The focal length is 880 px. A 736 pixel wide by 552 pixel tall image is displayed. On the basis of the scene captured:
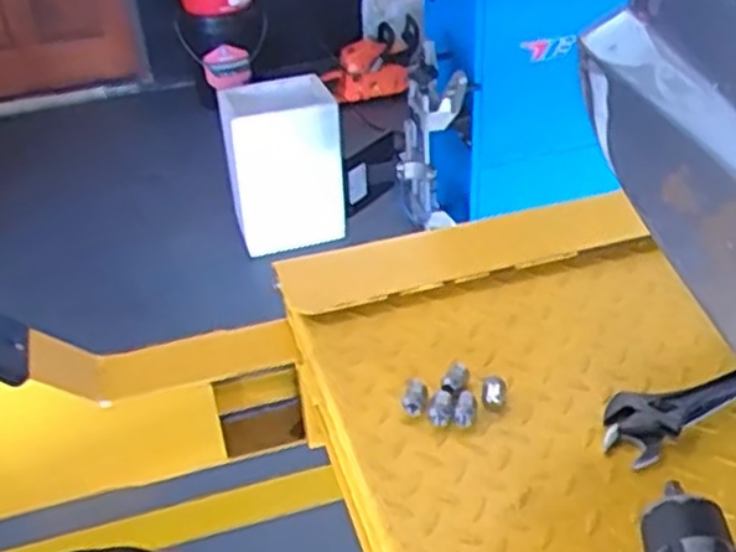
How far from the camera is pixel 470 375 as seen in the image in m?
0.840

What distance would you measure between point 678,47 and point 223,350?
1.891 feet

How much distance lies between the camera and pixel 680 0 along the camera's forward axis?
0.646m

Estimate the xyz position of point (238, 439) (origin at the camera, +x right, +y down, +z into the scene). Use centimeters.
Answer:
(-15.4, 19.5, 105.3)

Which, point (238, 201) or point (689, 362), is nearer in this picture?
point (689, 362)

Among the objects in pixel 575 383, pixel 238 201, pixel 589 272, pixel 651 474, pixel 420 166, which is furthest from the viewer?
pixel 238 201

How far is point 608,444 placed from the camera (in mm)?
780

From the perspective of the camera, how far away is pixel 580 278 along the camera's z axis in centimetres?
98.1

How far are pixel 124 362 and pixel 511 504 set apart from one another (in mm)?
478

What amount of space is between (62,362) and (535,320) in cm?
50.2

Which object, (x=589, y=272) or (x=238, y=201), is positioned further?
(x=238, y=201)

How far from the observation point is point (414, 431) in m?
0.806

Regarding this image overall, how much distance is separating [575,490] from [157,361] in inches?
19.41

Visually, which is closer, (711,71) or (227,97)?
(711,71)

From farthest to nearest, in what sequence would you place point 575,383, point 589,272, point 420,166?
point 420,166 → point 589,272 → point 575,383

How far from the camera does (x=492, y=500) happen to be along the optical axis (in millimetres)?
743

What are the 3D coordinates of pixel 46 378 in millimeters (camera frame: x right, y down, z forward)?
(-330, 106, 911)

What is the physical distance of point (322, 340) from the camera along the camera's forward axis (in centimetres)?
90.3

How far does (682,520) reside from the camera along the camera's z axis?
639mm

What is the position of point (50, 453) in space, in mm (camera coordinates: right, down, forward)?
(-343, 191, 955)

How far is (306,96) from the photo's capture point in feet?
8.491

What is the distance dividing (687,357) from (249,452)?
1.675ft

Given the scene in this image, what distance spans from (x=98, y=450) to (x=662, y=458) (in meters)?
0.596
